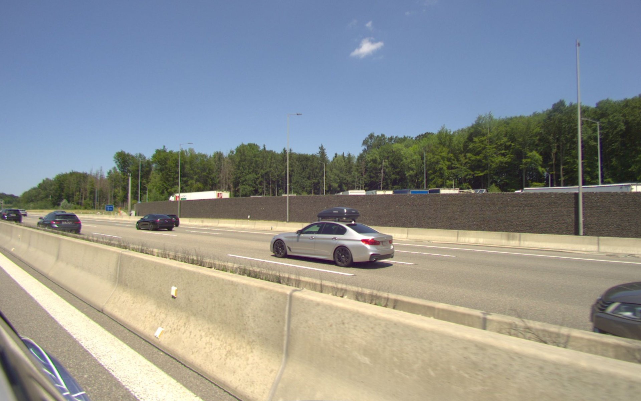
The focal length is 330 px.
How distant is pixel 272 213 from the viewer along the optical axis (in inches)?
1552

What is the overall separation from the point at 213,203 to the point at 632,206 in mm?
43770

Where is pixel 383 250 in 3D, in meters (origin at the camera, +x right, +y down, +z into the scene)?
(1.97, 1.45, 9.68)

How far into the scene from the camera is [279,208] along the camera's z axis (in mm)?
38583

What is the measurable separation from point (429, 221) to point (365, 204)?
20.6 feet

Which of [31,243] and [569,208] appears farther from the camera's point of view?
[569,208]

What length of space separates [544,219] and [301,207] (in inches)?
865

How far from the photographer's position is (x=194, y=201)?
189ft

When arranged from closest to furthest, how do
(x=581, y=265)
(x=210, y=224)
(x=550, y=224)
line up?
1. (x=581, y=265)
2. (x=550, y=224)
3. (x=210, y=224)

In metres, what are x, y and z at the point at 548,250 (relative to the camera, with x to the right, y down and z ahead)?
(12.43, 2.67, 17.79)

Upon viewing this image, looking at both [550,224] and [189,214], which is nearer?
[550,224]

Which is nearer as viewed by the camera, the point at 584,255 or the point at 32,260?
the point at 32,260

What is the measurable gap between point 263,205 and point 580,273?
33.4 meters

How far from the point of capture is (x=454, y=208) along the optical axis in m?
25.6

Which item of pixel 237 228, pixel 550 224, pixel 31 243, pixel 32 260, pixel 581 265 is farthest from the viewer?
pixel 237 228

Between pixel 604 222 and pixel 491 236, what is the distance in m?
6.52

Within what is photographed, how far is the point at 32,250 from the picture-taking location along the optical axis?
8.82 m

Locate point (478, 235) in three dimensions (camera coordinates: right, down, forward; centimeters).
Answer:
(1009, 217, 2068)

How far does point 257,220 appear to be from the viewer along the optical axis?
41.3 m

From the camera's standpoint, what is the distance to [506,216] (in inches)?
912

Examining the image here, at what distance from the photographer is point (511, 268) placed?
1130cm

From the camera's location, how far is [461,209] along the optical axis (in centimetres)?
2521

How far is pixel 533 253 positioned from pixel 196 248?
16.7m
